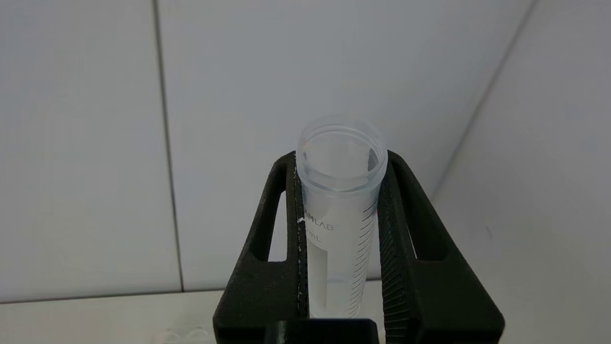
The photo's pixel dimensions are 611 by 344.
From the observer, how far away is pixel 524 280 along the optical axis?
37.7cm

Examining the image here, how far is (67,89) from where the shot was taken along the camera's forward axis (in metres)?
0.32

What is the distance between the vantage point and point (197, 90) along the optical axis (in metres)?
0.34

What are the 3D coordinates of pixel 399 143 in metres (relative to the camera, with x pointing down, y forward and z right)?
(-0.040, 0.448, 0.131)

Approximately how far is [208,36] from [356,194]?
25.5cm

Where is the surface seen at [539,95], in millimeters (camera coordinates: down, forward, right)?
(-87, 365, 268)

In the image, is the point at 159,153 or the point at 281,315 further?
the point at 159,153

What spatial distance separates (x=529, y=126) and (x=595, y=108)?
0.07 meters

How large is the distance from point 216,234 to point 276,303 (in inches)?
16.40

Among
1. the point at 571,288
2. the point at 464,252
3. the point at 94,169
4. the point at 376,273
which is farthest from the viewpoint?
the point at 376,273

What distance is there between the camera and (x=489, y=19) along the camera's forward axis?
1.185 ft

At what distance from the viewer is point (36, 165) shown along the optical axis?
0.37 meters

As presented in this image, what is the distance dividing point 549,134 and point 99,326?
64.8 centimetres

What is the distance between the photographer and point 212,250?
0.50 m

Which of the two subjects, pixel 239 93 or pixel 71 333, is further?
pixel 71 333

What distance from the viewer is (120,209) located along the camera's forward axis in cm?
42.6

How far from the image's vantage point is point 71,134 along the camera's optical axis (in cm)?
35.2
